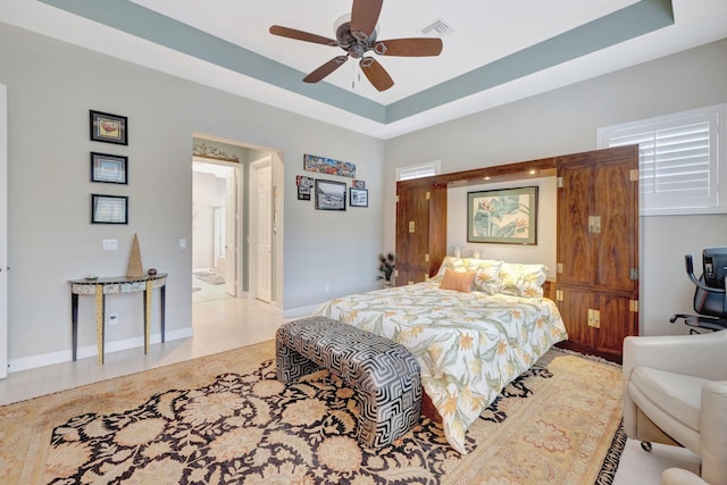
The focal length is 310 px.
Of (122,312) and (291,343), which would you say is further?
(122,312)

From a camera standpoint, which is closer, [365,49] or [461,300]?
[365,49]

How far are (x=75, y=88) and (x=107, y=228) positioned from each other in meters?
1.40

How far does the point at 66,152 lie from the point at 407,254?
13.8 ft

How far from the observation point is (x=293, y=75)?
4016 mm

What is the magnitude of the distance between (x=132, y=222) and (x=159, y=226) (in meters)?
0.26

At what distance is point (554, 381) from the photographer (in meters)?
2.78

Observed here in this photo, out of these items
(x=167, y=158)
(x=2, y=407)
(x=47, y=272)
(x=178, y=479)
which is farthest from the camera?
(x=167, y=158)

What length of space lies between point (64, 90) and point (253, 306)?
374cm

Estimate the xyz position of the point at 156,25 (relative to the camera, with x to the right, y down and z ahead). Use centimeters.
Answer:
(-198, -207, 300)

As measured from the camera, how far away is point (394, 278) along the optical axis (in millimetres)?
5727

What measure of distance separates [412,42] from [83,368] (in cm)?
411

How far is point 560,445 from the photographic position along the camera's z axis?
1.93 m

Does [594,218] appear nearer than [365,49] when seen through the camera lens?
No

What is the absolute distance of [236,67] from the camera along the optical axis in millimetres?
3547

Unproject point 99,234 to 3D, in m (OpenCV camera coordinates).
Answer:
(-2.73, -0.08, 3.25)

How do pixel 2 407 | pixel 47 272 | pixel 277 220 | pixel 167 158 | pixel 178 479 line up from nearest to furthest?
pixel 178 479, pixel 2 407, pixel 47 272, pixel 167 158, pixel 277 220

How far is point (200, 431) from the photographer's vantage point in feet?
6.68

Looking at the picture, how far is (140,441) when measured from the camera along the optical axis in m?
1.92

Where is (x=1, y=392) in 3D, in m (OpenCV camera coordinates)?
(-2.87, 1.19, 2.50)

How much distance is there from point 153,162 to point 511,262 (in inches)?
180

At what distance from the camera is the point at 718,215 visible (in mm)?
2842

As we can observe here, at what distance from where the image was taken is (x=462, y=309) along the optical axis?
2896 millimetres
